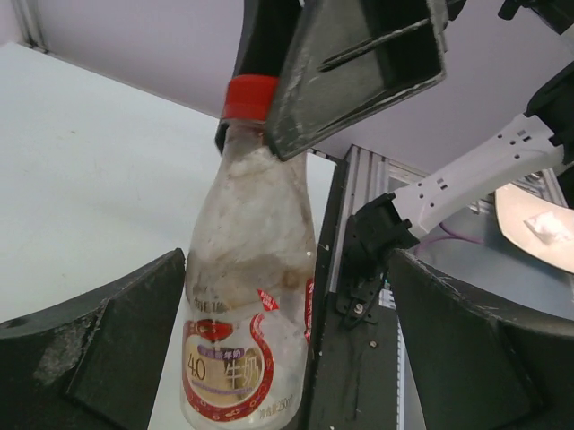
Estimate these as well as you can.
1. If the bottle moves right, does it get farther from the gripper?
No.
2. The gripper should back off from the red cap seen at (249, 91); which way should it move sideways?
right
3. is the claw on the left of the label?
No.
